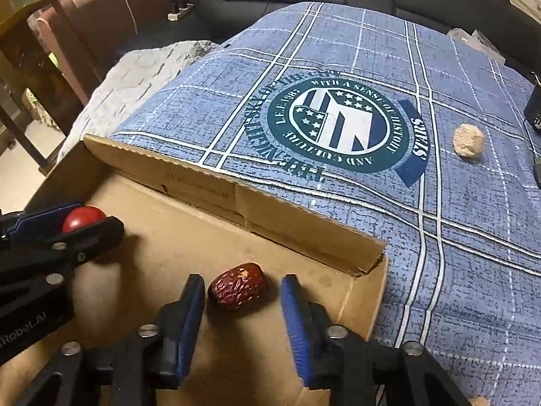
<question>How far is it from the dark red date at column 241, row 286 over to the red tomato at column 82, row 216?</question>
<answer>9.9 centimeters.</answer>
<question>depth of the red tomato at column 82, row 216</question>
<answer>13.3 centimeters.</answer>
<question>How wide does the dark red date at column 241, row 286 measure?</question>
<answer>1.8 centimeters.</answer>
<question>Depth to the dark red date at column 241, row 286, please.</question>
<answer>11.5 centimeters.</answer>
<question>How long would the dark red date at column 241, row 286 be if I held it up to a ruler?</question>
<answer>2.8 centimeters.</answer>
